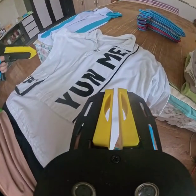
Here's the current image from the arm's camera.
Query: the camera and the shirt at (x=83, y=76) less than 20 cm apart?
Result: no
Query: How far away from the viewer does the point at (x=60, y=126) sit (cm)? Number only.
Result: 27.1
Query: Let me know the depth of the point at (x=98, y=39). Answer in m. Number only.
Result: 0.548
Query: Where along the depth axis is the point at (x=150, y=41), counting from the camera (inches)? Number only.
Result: 20.4
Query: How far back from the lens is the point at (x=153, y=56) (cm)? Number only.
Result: 38.3
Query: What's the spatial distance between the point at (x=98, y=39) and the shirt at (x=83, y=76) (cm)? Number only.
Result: 34.6
